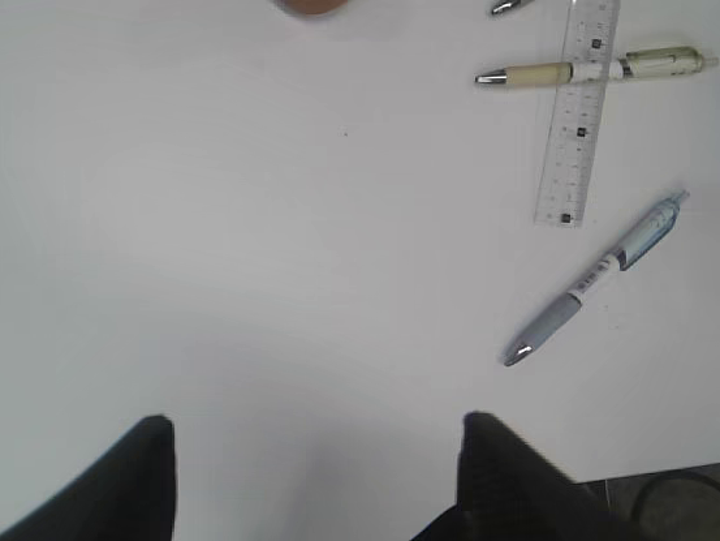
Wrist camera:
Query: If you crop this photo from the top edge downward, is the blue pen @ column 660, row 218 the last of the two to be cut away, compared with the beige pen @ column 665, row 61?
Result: yes
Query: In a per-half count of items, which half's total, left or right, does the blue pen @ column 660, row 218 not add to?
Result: left
